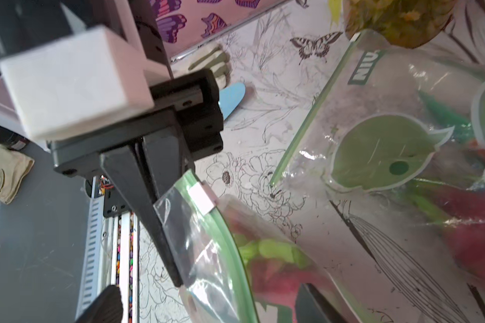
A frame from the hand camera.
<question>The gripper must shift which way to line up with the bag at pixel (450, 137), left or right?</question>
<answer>right</answer>
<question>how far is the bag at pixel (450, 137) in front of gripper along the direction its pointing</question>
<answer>~17.4cm</answer>
